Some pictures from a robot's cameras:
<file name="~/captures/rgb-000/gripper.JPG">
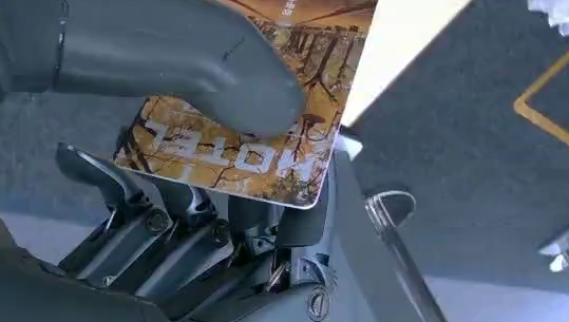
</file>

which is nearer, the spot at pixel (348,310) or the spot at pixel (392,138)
The spot at pixel (348,310).

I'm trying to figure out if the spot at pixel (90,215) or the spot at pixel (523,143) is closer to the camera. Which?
The spot at pixel (90,215).

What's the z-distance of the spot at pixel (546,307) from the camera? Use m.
Approximately 4.14 meters.

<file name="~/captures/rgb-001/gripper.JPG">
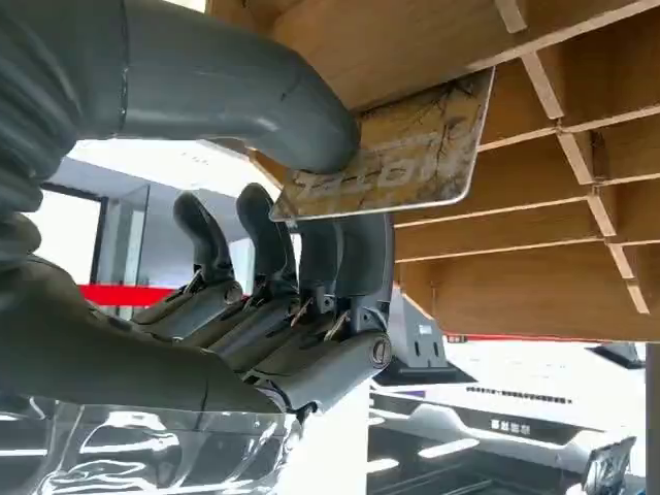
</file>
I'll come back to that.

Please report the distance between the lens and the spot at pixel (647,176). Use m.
Approximately 0.12 meters.

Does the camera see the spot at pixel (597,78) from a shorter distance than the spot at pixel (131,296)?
Yes.

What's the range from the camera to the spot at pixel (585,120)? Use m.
Approximately 0.11 meters.

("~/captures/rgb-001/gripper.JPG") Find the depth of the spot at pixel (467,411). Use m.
Approximately 7.71 meters.

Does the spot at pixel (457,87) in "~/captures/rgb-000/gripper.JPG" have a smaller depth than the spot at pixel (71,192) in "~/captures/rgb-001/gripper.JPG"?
Yes.

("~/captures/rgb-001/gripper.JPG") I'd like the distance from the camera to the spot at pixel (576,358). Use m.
Approximately 6.65 meters.

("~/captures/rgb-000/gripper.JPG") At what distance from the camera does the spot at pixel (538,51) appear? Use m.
Approximately 1.66 meters.

